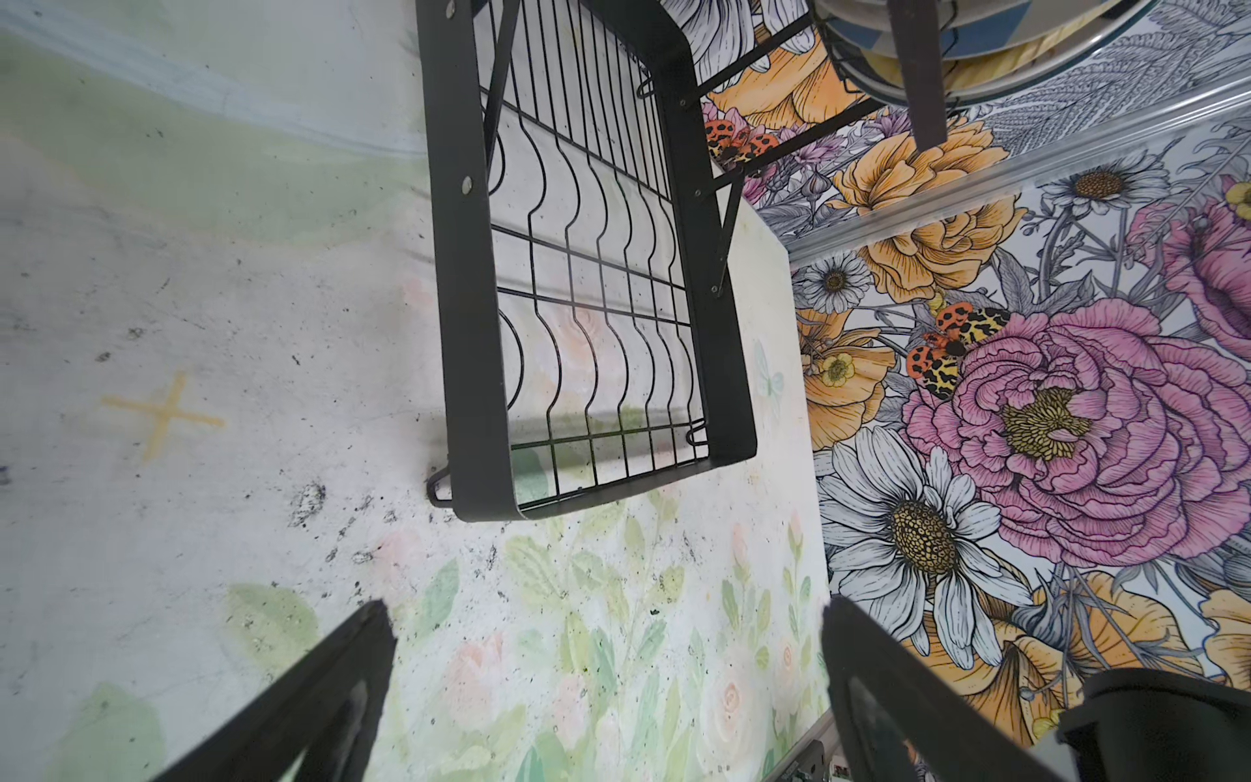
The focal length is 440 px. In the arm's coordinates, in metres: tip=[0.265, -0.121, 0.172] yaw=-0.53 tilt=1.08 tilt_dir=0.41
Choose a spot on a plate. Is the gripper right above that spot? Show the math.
Plate: pixel (979, 34)
Spot straight below the gripper: (334, 583)
Offset right in the picture: about 0.176 m
Offset up in the picture: about 0.251 m
Picture right, in the arm's axes = (cos(yaw), sin(yaw)) = (cos(-0.53), sin(-0.53)) = (0.863, -0.506)
Picture up, in the arm's axes = (-sin(yaw), cos(yaw)) = (0.506, 0.863)
Move = offset right * picture right + offset up * picture up = 0.176 * (0.863, -0.506) + 0.251 * (0.506, 0.863) = (0.279, 0.128) m
Goal = tip + move = (0.265, -0.121) + (0.279, 0.128) = (0.544, 0.007) m
Length of the move = sqrt(0.279^2 + 0.128^2) = 0.307 m
Lined up (within 0.02 m)? 0.307 >= 0.02, so no
